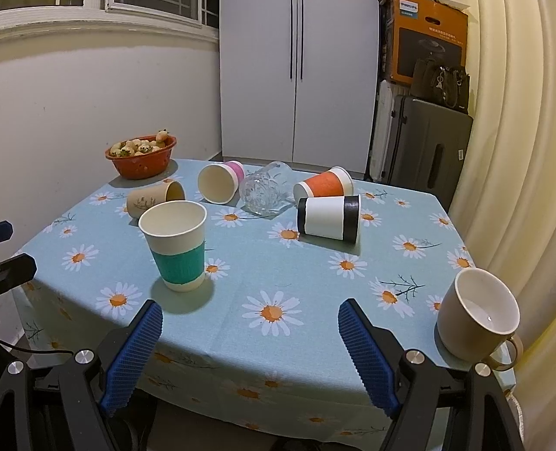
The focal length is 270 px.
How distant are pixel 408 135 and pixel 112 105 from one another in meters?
1.244

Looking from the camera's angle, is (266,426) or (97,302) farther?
(266,426)

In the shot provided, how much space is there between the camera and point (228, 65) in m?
1.490

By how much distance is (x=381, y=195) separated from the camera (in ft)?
1.837

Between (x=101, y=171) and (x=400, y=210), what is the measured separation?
960mm

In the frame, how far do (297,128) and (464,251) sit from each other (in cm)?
143.6

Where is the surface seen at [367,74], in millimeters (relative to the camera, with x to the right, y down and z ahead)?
(565, -918, 1366)

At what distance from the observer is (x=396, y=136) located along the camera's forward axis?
1.190 m

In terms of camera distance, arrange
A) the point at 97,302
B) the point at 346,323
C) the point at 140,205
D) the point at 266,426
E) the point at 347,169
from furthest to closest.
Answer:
the point at 347,169 → the point at 140,205 → the point at 266,426 → the point at 97,302 → the point at 346,323

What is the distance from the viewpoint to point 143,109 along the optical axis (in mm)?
959

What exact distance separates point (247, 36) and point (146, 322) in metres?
1.783

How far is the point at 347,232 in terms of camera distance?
36.7 cm

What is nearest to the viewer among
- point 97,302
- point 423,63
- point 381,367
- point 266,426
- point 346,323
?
point 381,367

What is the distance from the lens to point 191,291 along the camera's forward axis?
0.297 m

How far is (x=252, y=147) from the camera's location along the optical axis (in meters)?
1.779

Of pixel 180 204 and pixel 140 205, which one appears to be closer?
pixel 180 204

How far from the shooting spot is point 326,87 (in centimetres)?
146.6

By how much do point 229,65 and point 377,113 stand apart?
993 mm

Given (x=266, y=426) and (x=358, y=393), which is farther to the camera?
(x=266, y=426)

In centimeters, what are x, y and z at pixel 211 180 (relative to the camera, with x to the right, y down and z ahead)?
(-11.9, -8.3, 46.7)

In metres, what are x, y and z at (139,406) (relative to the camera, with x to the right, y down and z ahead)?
(-0.309, 0.423, 0.449)

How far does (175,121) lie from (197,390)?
50.78 inches

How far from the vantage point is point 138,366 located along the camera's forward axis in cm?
7.8
